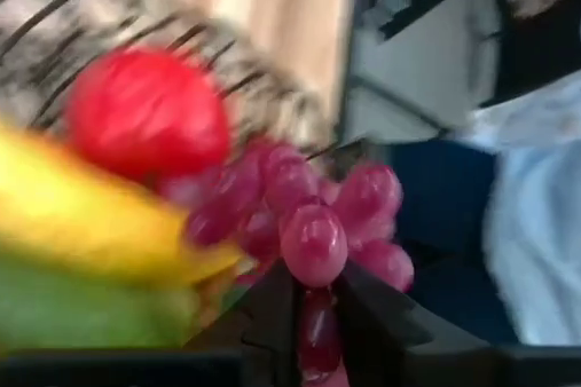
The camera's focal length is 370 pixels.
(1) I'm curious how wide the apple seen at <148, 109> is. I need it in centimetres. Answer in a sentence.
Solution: The apple seen at <148, 109> measures 7.0 cm across.
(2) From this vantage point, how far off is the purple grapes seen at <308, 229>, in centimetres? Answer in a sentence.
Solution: In this image, the depth of the purple grapes seen at <308, 229> is roughly 8.2 cm.
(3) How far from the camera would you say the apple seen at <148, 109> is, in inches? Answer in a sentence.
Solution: Relative to the camera, the apple seen at <148, 109> sits at a depth of 6.3 in.
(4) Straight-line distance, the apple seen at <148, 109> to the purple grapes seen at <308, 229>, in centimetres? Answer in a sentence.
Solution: The actual distance between the apple seen at <148, 109> and the purple grapes seen at <308, 229> is close to 11.1 cm.
